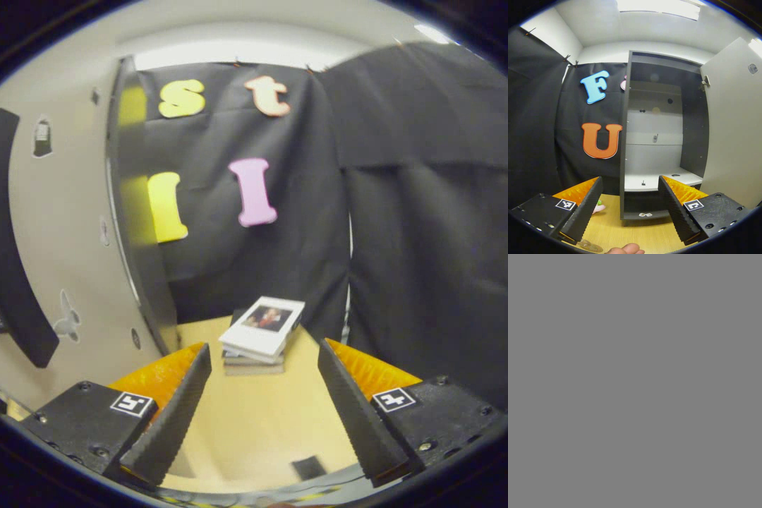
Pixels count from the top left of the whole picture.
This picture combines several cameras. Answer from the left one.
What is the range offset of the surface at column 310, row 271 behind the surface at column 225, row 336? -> 36.0 cm
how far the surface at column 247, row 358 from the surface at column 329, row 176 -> 77.3 cm
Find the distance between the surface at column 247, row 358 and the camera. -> 50.0 cm
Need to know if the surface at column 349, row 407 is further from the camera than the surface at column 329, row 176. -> Nope
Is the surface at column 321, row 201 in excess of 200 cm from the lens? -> Nope
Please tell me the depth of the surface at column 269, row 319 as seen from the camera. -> 57.6 cm
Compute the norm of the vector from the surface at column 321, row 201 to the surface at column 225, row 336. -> 65.2 cm
